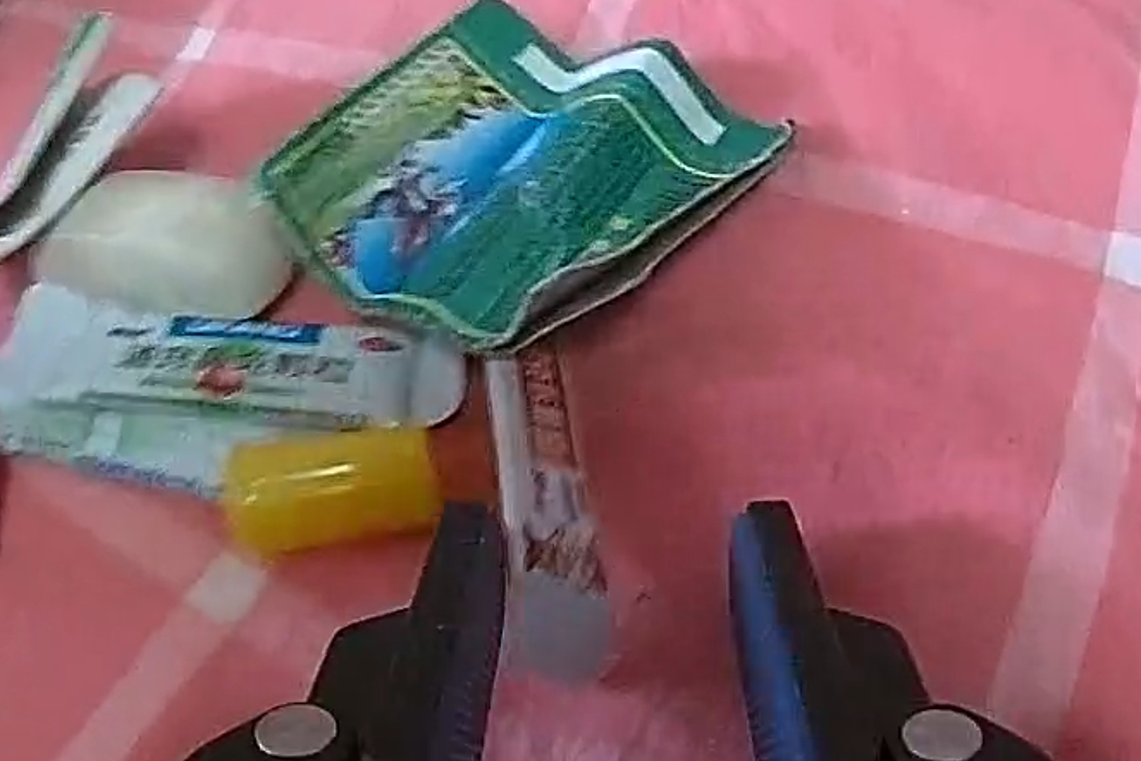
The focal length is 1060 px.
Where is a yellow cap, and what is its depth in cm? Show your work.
Position in the image: (308, 491)
Endpoints: (320, 434), (339, 543)
Span in pixels = sqrt((339 - 320)^2 + (543 - 434)^2) = 111 px
Actual span ≈ 1.6 cm
Depth = focal length * actual span / span in pixels = 1060 * 1.6 / 111 = 15.3 cm
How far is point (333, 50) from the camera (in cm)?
22.2
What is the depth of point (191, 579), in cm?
14.3
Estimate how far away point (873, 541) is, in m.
0.126
